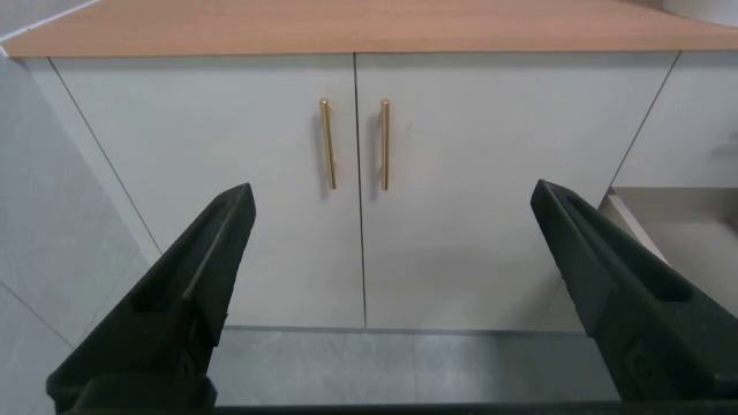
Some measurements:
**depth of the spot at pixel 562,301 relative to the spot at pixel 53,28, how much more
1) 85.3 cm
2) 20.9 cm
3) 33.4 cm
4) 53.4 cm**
3) 33.4 cm

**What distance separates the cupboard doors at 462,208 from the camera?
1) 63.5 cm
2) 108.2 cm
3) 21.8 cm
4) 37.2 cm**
1) 63.5 cm

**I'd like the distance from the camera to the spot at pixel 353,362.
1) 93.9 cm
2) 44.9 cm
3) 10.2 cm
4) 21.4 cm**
1) 93.9 cm

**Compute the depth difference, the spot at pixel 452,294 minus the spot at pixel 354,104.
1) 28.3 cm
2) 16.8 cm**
1) 28.3 cm

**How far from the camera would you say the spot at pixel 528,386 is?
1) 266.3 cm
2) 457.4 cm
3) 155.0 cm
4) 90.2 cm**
4) 90.2 cm

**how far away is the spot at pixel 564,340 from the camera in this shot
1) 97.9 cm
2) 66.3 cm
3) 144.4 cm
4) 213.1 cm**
1) 97.9 cm

